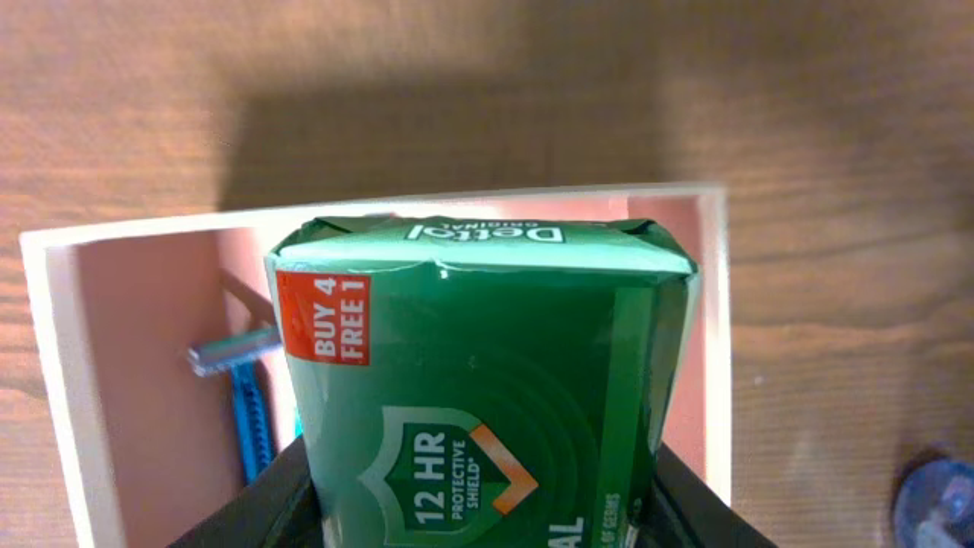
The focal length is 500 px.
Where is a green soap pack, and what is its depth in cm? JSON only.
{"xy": [484, 334], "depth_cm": 5.7}
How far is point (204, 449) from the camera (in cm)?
20.0
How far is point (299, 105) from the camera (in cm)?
21.5
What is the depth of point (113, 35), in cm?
21.4
